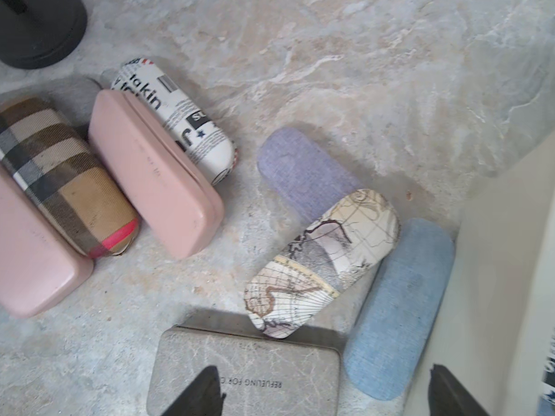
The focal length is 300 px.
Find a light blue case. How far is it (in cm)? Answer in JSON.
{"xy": [398, 312], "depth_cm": 27.1}
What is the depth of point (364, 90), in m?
0.37
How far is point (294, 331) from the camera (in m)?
0.28
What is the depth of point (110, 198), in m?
0.29
